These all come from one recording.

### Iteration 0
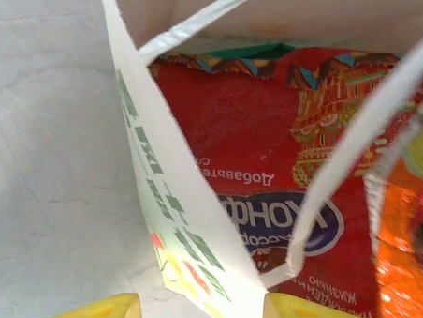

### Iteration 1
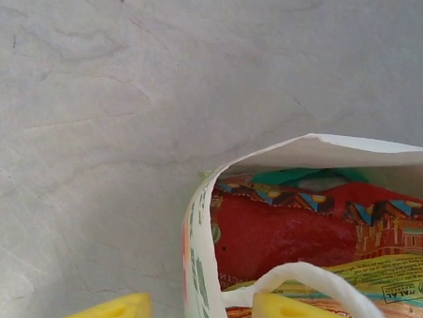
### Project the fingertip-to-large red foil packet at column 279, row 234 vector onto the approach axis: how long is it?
116 mm.

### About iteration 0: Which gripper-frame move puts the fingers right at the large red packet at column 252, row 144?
27 mm to the right, 1 mm up, 113 mm forward.

